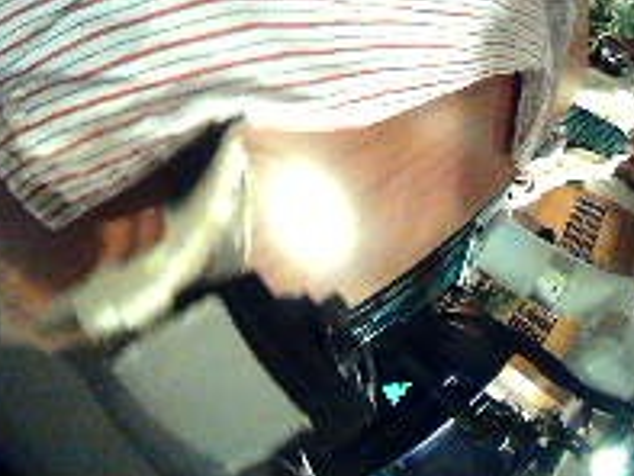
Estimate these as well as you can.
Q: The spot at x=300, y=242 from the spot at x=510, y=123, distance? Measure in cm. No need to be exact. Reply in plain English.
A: Estimated: 17 cm.
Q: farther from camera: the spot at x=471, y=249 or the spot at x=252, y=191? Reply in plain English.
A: The spot at x=471, y=249 is farther.
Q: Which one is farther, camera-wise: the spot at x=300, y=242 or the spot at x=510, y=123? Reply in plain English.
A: The spot at x=510, y=123 sits farther back.
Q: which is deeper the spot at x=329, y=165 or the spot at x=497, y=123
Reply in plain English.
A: The more distant is the spot at x=497, y=123.
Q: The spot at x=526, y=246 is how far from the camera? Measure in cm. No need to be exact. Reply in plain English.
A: 31 cm, roughly.
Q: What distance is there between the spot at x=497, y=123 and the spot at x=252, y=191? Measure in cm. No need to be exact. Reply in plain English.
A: Approximately 15 cm.
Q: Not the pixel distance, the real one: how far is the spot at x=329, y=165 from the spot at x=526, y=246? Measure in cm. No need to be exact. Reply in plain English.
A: Roughly 40 cm in a straight line.
